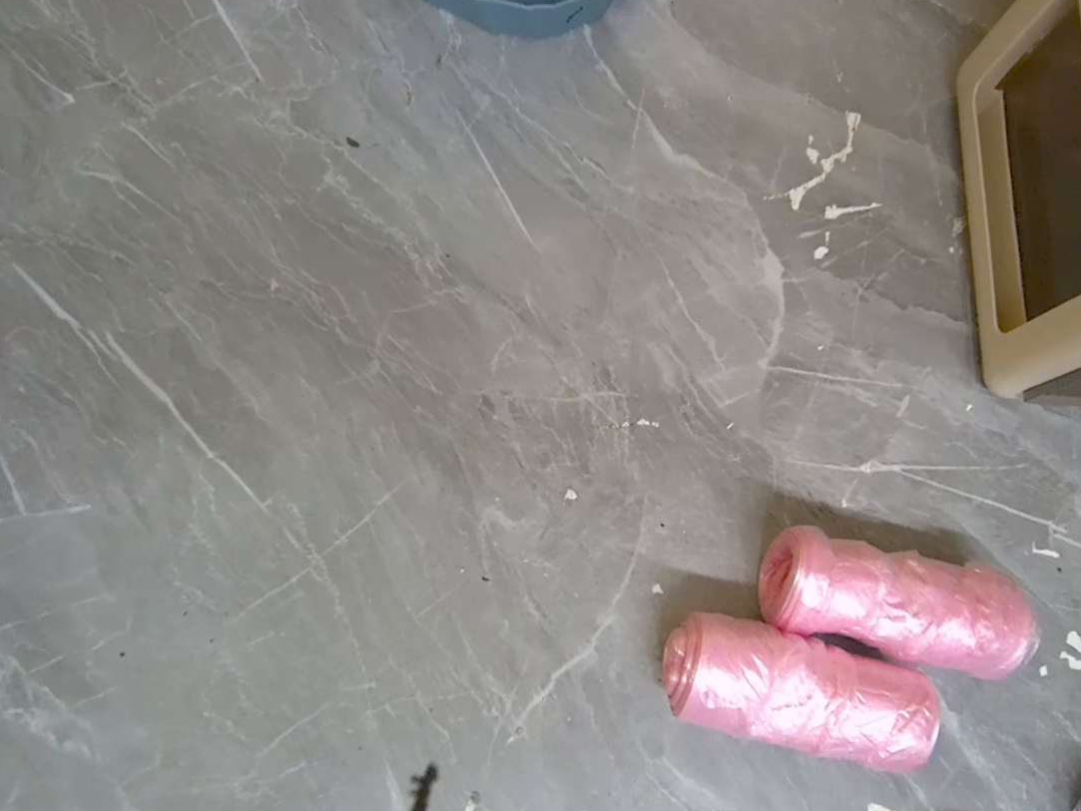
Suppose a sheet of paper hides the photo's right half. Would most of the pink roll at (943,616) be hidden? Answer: Yes.
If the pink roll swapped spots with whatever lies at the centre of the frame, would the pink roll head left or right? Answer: Left.
